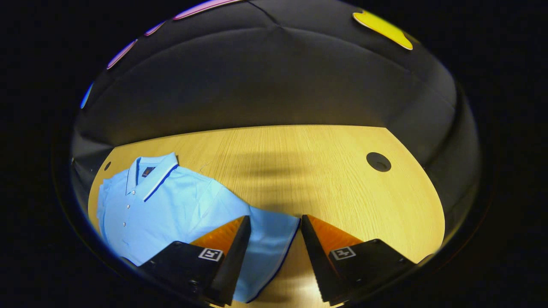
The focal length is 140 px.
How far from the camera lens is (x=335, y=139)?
253 mm

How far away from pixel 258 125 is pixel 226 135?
0.247 ft

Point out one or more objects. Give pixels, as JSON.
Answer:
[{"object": "shirt", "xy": [162, 205]}]

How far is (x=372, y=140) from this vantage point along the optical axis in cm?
24.5

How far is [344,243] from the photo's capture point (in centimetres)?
7.2

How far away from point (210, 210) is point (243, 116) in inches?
8.13

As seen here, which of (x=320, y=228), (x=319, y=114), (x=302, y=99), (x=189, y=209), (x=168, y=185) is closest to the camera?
(x=320, y=228)

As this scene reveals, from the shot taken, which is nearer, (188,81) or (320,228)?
(320,228)

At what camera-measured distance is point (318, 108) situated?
9.69 inches

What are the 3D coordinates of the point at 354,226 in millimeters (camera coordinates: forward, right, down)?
(121, 93, 92)

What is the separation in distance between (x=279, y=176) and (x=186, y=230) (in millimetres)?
155

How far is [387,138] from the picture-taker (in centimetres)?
25.2

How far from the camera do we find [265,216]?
0.469 feet

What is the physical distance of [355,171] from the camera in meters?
0.19

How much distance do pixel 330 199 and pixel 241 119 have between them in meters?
0.24

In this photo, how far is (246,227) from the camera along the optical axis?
115 millimetres

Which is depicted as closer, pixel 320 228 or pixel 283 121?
pixel 320 228

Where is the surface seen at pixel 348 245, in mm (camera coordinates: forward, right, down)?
(68, 53, 72)
